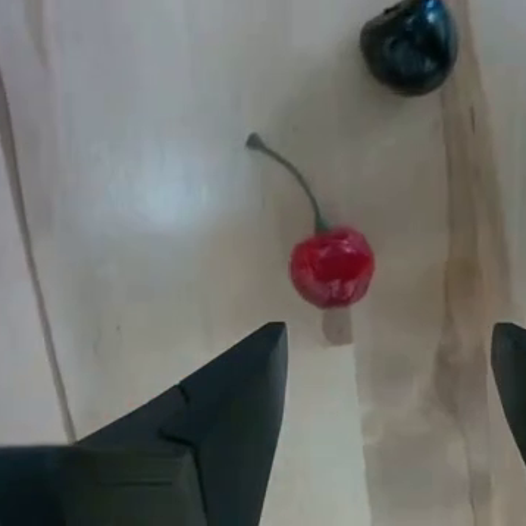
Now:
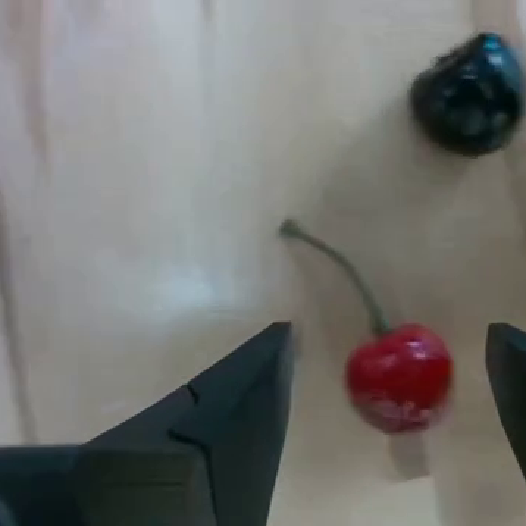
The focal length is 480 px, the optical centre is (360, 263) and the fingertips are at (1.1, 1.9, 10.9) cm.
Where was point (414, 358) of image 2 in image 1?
[344, 252]
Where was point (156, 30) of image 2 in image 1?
out of view
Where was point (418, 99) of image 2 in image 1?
[366, 42]
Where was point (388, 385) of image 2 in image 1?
[322, 271]
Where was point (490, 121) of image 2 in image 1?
[423, 67]
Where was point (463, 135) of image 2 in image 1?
[402, 78]
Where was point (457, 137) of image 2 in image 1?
[397, 79]
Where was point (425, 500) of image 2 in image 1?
[347, 364]
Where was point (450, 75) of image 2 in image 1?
[393, 26]
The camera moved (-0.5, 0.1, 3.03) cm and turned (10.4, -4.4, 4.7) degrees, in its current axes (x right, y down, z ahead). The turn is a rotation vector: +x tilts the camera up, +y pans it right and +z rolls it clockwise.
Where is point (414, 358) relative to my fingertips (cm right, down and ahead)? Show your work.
In image 1: (344, 252)
Lens distortion: small
Without the rotation = (344, 252) rotated by (-10.4, 4.4, -4.7) degrees = (384, 340)
Disparity in x = 384 - 414 = -30 px
Pixels from centre = 384 - 360 = 24 px
Depth = (focal length * move right - pixels from centre * move ahead) / disparity = (480 * (-0.5) - 24 * 3.03) / (-30) = (-240 - 72.72) / (-30) = -312.72 / (-30) = 10.4 cm
Right of the camera = (x - centre x) * depth / focal length = (414 - 360) * 10.4 / 480 = 1.2 cm
Down from the camera = (y - centre y) * depth / focal length = (358 - 263) * 10.4 / 480 = 2.1 cm
Offset = (right, down, depth) - fingertips = (1.2, 2.1, 10.4) - (1.1, 1.9, 10.9) = (0.1, 0.2, -0.5) cm
If I closed now, would that point be between the fingertips? yes
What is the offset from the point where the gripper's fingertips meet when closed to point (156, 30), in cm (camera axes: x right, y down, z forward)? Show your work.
In image 1: out of view, so can't triangulate
Depth ≈ 11.5 cm
Right of the camera ≈ -5.0 cm
Down from the camera ≈ -5.7 cm
Offset = (right, down, depth) - fingertips = (-5.0, -5.7, 11.5) - (1.1, 1.9, 10.9) = (-6.1, -7.6, 0.6) cm
If I closed now, would that point be between the fingertips? no
